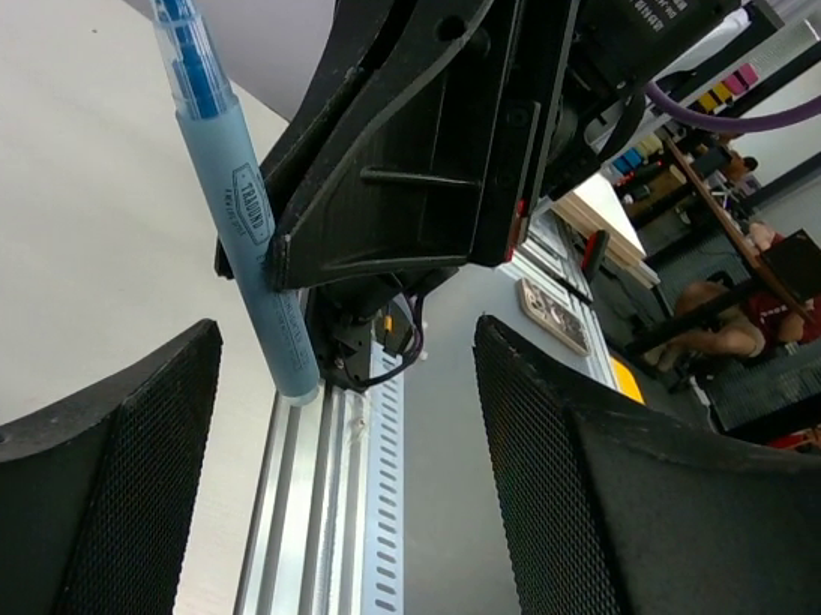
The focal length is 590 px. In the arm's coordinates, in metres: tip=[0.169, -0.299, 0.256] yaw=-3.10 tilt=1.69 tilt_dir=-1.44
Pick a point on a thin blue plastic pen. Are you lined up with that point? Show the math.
Thin blue plastic pen: at (212, 123)
Spot straight below the gripper: (39, 602)
Gap right in the picture ≈ -0.056 m (measured in the arm's xy plane; from this camera angle, the point appears right of the landing spot)
Gap up in the picture ≈ -0.014 m (measured in the arm's xy plane; from this camera angle, the point appears above the landing spot)
Picture right, in the arm's axes = (cos(yaw), sin(yaw)) = (cos(-3.10), sin(-3.10)) = (-0.999, -0.042)
Picture up, in the arm's axes = (-sin(yaw), cos(yaw)) = (0.042, -0.999)
Move = gap right × picture right + gap up × picture up = -0.056 × (-0.999, -0.042) + (-0.014) × (0.042, -0.999) = (0.055, 0.016) m
New position = tip + move = (0.169, -0.299) + (0.055, 0.016) = (0.224, -0.283) m
Distance to move = √(0.055² + 0.016²) = 0.057 m
Lined up (within 0.02 m)? 0.057 ≥ 0.02, so no
